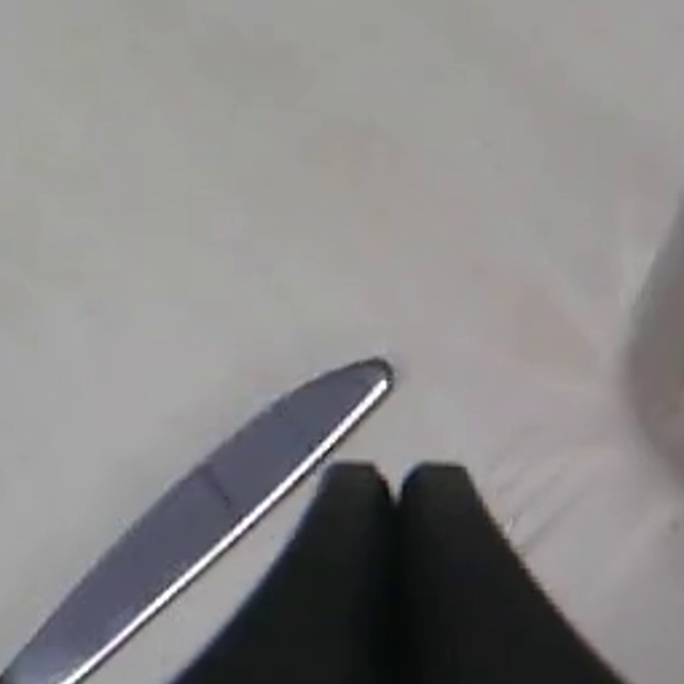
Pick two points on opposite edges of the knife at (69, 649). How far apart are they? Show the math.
Physical size: about 1.3 cm
Edges: (44, 623), (90, 672)
Size in the image = sqrt((90 - 44)^2 + (672 - 623)^2) = 67 px
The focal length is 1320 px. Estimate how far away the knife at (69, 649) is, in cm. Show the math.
Depth = focal length * physical size / size in the image = 1320 * 1.3 / 67 = 25.6 cm
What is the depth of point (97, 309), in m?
0.29
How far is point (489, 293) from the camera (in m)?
0.29
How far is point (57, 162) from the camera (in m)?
0.31
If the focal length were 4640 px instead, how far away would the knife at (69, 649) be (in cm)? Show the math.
Depth = focal length * physical size / size in the image = 4640 * 1.3 / 67 = 90.0 cm
